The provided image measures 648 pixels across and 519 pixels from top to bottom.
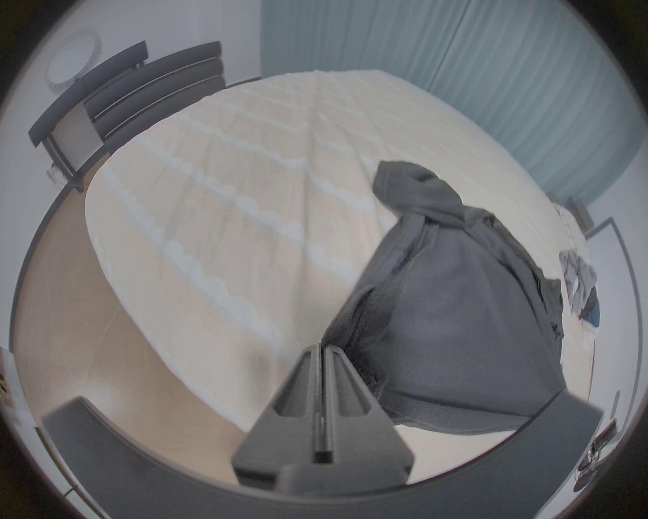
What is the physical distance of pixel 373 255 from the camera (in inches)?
6.32

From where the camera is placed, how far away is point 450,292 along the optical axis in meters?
0.146

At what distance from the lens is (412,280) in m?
0.143

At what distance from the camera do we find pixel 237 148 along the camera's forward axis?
0.191m

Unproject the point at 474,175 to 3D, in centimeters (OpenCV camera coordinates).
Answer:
(33.0, -18.6, 28.6)

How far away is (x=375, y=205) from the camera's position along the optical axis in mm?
186

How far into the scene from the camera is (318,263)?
14.8 cm

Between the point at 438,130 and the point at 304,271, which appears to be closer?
the point at 304,271

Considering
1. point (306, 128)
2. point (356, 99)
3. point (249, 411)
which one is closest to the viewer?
point (249, 411)

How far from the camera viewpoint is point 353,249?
0.160 meters

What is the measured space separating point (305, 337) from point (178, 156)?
0.891ft

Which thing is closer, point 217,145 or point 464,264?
point 464,264

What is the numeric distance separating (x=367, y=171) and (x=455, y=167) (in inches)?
9.12

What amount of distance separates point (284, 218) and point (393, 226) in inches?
4.43

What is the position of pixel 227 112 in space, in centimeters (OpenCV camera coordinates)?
(-16.9, -25.7, 22.4)

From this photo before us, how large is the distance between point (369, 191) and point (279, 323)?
168 mm

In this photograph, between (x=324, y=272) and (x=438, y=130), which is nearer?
(x=324, y=272)

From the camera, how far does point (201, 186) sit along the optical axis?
0.158 m

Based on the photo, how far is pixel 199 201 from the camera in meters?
0.151

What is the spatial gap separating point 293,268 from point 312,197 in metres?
0.080

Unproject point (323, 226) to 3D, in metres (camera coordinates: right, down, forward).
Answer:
(-0.001, -0.032, 0.163)

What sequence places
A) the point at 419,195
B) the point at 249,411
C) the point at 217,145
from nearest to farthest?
1. the point at 249,411
2. the point at 419,195
3. the point at 217,145

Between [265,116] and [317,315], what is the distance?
12.40 inches
